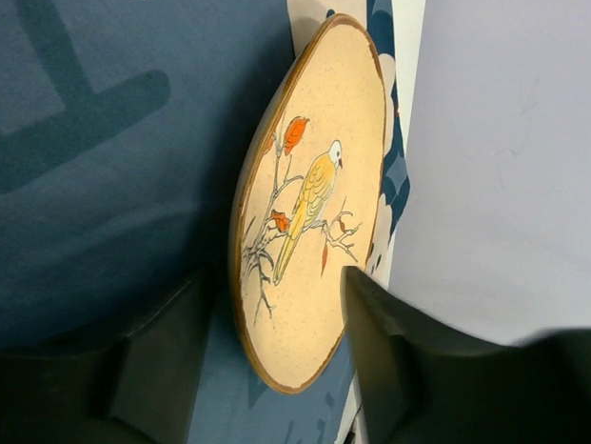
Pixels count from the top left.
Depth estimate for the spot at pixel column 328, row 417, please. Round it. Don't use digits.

fifteen inches

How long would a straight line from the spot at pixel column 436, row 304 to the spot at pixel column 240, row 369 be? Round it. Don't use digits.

twenty-one inches

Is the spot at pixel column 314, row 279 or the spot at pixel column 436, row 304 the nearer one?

the spot at pixel column 314, row 279

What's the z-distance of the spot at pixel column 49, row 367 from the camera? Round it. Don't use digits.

two inches

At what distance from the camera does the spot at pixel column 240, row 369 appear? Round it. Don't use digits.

seven inches

